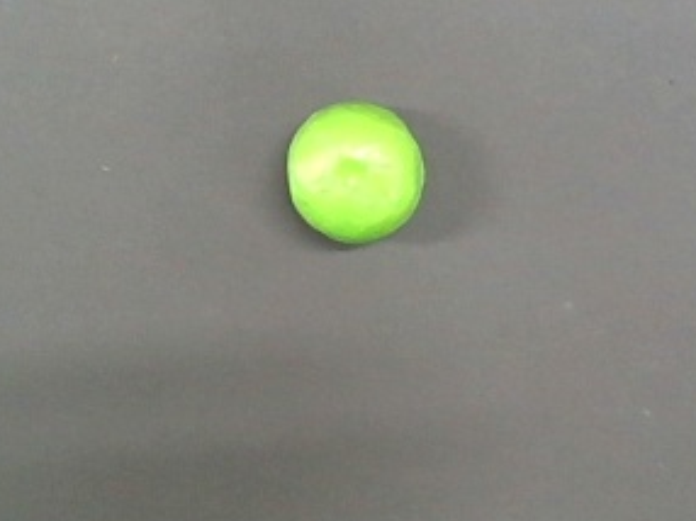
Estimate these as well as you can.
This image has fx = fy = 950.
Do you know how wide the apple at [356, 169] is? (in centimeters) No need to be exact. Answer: Around 8 cm, I'd say.
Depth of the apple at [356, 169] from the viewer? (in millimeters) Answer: Approximately 491 mm.
